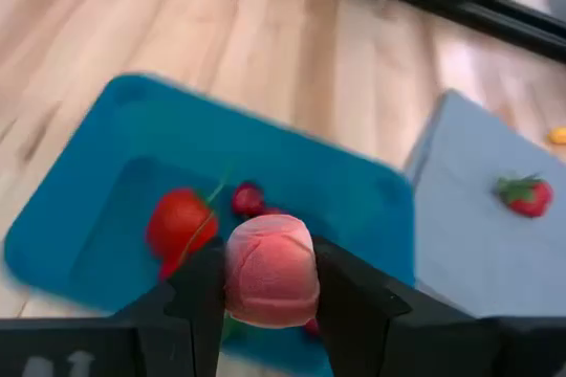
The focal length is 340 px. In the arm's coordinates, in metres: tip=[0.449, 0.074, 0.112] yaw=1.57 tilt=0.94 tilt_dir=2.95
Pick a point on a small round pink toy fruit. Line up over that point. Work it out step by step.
Small round pink toy fruit: at (270, 266)
Spot straight below the gripper: (265, 251)
Error right in the image ≈ -0.005 m
Error up in the image ≈ -0.012 m
Image right, in the arm's axes = (cos(yaw), sin(yaw)) = (cos(1.57), sin(1.57)) = (0.001, 1.000)
Image up, in the arm's axes = (-sin(yaw), cos(yaw)) = (-1.000, 0.001)
Move = error right · image right + error up · image up = -0.005 · (0.001, 1.000) + (-0.012) · (-1.000, 0.001) = (0.012, -0.005) m
Goal = tip + move = (0.449, 0.074) + (0.012, -0.005) = (0.461, 0.069) m
Distance to move = √(0.012² + (-0.005)²) = 0.013 m
Lined up already (within 0.02 m)? 0.013 < 0.02, so yes
